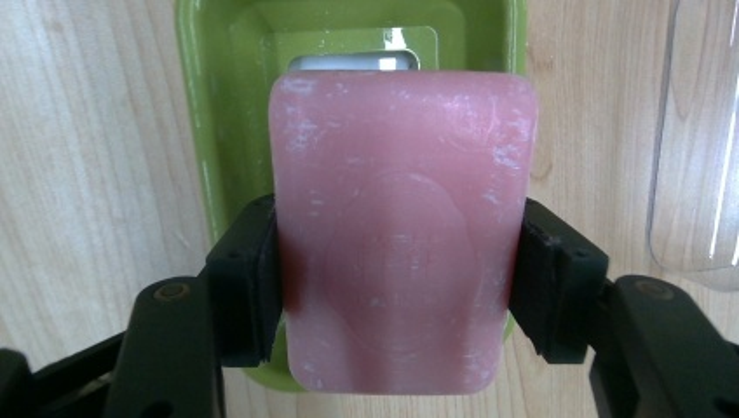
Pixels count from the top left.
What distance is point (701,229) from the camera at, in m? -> 0.163 m.
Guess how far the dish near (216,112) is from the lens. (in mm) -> 101 mm.
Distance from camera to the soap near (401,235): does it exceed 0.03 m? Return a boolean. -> True
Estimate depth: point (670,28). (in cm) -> 14.4 cm.
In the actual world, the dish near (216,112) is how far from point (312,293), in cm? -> 5.7 cm.
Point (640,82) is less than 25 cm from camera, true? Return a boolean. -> True
